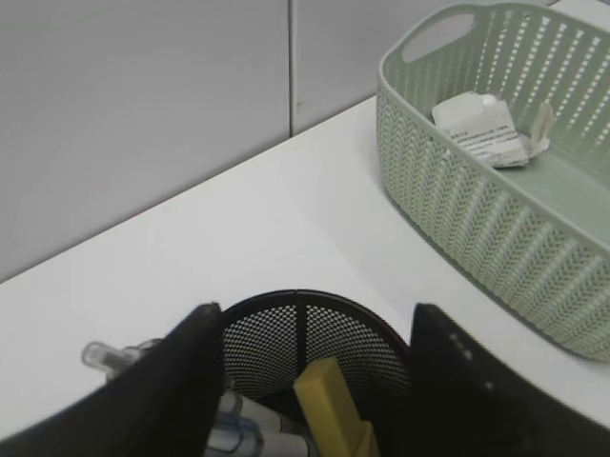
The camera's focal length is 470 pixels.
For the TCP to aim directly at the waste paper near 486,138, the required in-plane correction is 121 mm right and 3 mm up.
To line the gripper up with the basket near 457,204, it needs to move 75 mm right.
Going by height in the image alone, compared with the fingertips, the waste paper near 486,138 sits higher.
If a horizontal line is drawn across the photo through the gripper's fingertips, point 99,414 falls below it.
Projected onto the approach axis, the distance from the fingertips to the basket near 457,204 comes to 126 mm.
